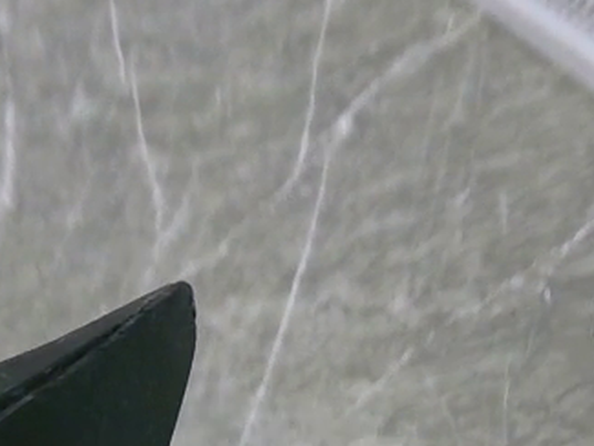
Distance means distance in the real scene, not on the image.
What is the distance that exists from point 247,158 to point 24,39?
0.864 ft

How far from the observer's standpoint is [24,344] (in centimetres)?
51.2

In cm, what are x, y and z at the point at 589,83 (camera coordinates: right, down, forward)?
(18.4, -8.9, 43.2)

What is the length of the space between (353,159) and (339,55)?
3.60 inches

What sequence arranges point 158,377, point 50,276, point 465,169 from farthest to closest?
point 50,276 > point 465,169 > point 158,377

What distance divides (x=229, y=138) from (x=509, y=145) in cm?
20.0

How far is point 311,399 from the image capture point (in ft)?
1.389

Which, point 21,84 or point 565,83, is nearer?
point 565,83

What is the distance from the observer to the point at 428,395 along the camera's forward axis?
0.400m

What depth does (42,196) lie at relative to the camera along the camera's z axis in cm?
56.5

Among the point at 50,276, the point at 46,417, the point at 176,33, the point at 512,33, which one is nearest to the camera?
the point at 46,417

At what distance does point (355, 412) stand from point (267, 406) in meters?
0.054

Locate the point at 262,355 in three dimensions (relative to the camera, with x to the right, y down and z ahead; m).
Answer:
(-0.020, 0.080, 0.446)

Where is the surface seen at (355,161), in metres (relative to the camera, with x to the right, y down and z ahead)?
(0.040, -0.041, 0.483)

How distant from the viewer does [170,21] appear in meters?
0.603

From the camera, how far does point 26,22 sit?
26.02 inches

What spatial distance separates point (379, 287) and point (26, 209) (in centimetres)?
28.1

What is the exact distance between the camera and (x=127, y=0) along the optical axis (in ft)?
2.071

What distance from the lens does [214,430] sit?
0.437m

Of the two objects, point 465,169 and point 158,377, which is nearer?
point 158,377

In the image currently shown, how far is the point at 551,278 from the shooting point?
1.319ft

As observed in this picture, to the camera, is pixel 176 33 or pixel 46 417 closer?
pixel 46 417

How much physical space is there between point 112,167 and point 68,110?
7.6cm
